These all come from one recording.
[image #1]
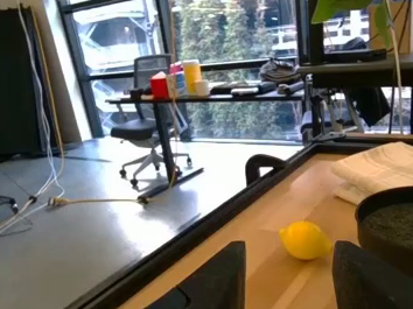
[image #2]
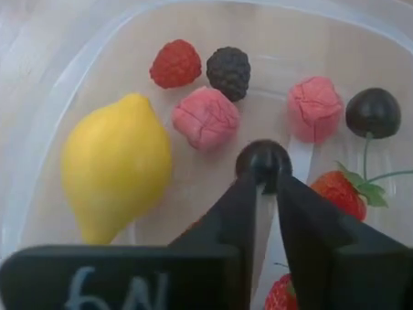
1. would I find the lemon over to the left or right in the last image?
left
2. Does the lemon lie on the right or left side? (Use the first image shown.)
right
